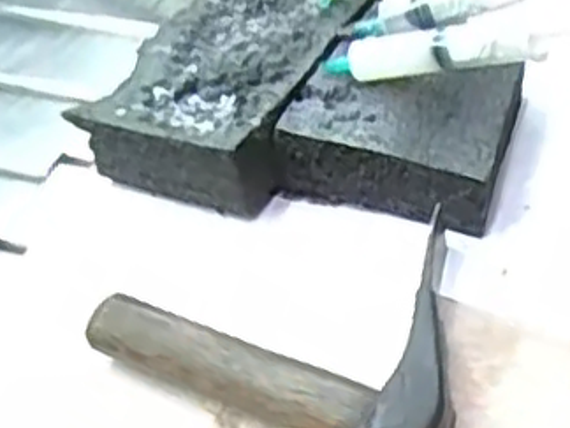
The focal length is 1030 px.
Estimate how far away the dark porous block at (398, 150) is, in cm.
41.7
